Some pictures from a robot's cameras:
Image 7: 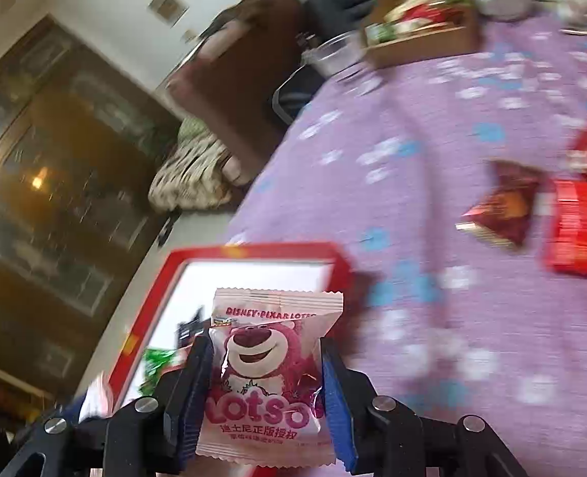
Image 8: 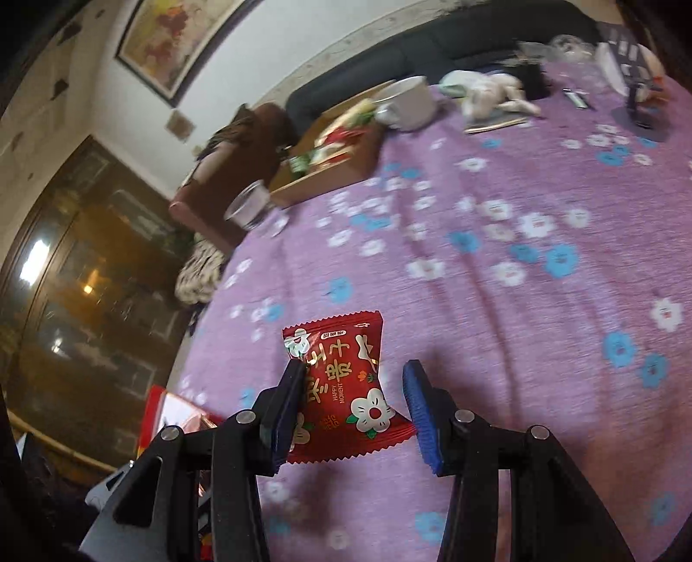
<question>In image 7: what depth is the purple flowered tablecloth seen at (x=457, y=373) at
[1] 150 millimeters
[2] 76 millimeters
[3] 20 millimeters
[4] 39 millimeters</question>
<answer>1</answer>
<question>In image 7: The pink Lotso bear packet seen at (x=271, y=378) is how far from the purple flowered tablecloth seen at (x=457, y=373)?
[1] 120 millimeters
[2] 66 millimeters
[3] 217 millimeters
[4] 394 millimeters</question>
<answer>1</answer>
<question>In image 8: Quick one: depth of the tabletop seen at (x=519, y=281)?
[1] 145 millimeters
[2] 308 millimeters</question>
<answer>1</answer>
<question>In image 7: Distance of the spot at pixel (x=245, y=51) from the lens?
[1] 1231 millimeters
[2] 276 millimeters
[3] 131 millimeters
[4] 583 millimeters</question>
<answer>1</answer>
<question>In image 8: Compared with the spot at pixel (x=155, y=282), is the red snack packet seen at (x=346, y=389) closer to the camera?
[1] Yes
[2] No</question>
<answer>1</answer>
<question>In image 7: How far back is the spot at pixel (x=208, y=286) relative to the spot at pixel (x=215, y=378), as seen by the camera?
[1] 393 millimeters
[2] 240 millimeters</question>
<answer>2</answer>
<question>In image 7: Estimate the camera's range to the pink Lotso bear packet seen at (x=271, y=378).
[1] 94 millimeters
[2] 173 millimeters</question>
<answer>1</answer>
